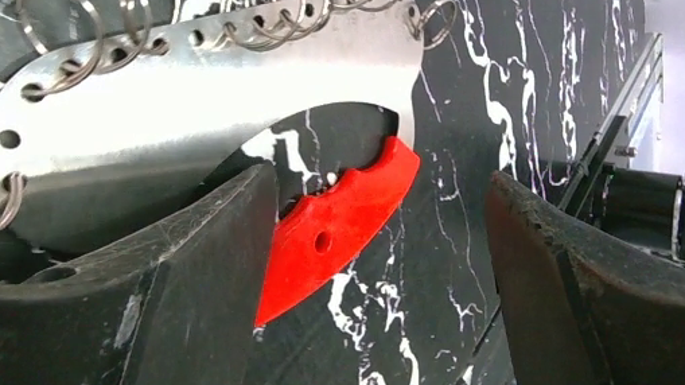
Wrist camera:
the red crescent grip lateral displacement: Left 0.6 inches.
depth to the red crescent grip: 6.5 inches.
